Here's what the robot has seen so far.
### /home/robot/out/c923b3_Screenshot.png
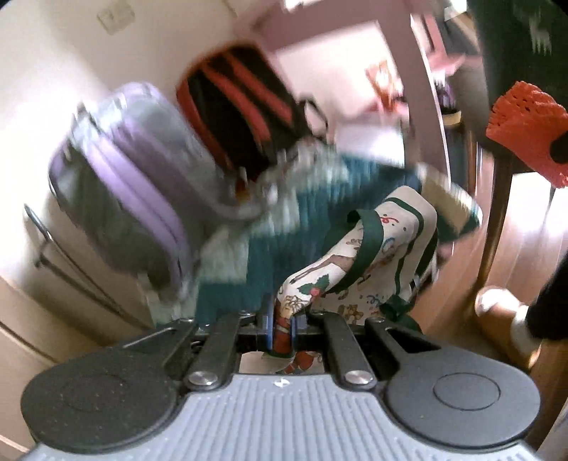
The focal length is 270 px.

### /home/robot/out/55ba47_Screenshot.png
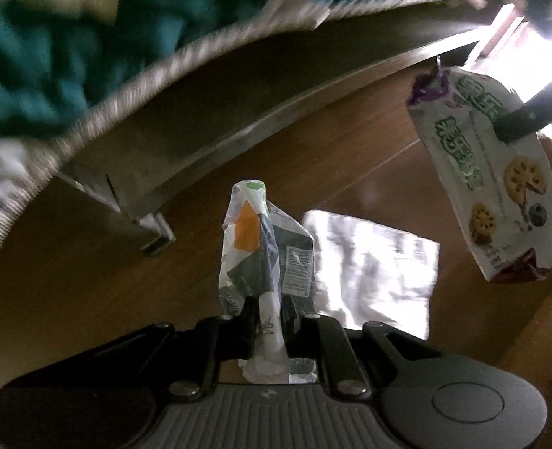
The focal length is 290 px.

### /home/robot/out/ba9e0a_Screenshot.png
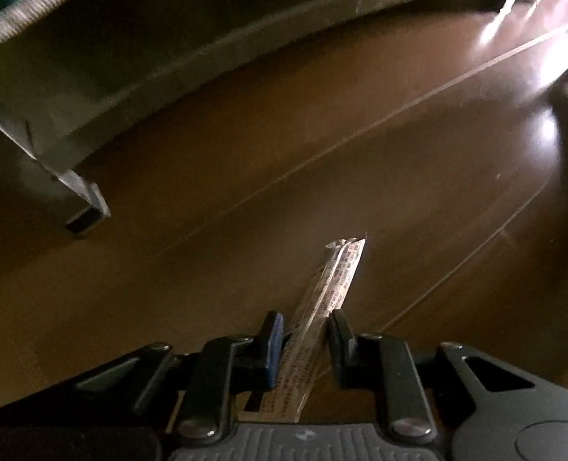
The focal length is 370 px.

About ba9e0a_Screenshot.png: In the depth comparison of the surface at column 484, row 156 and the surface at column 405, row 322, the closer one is the surface at column 405, row 322.
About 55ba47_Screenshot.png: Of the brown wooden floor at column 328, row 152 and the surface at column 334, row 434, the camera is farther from the brown wooden floor at column 328, row 152.
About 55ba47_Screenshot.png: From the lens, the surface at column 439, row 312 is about 11 inches away.
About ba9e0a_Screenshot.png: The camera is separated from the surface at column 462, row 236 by 11 inches.
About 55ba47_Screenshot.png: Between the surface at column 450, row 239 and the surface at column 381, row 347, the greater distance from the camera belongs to the surface at column 450, row 239.
